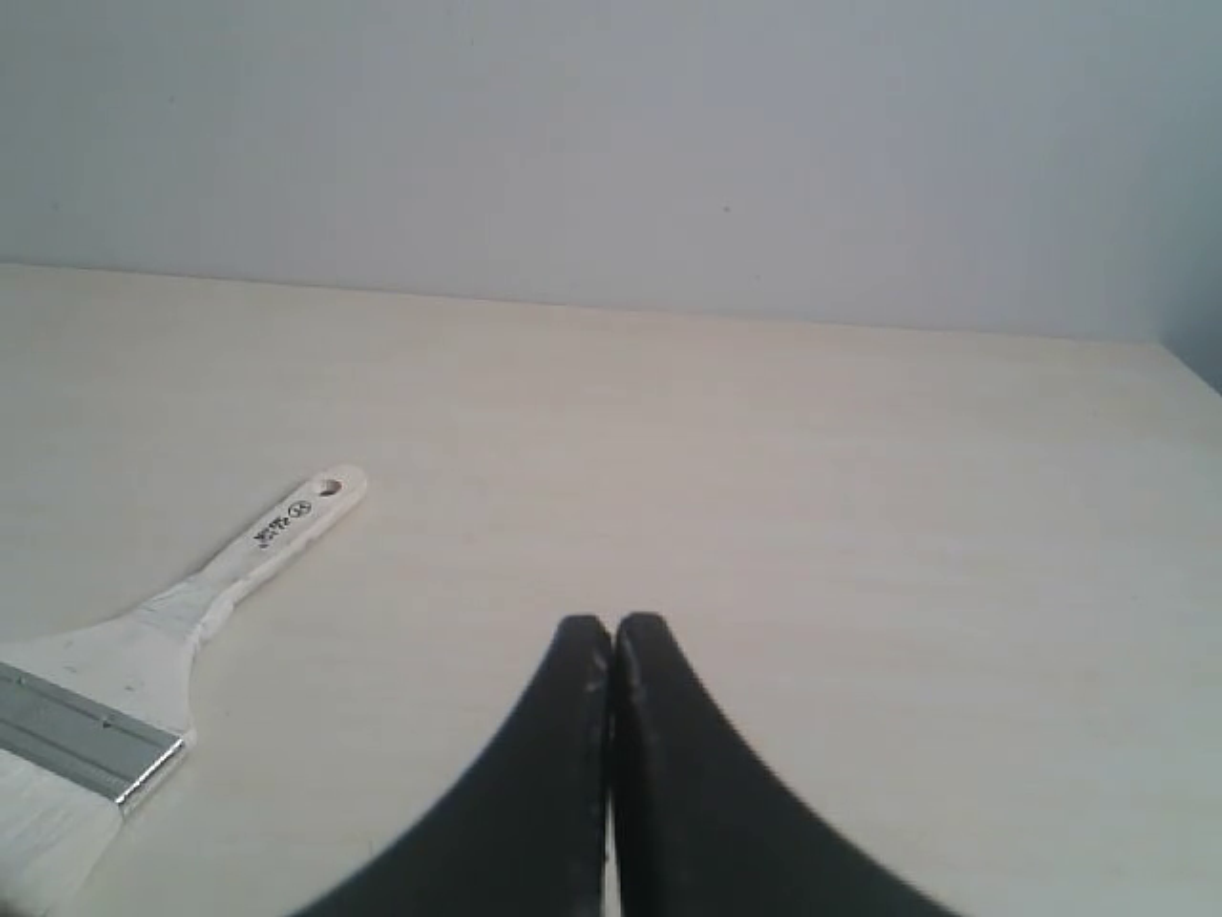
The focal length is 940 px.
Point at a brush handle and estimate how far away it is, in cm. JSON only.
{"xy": [193, 610], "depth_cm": 39.0}
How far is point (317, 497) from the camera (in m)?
0.46
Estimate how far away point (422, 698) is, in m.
0.36
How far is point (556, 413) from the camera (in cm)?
55.1
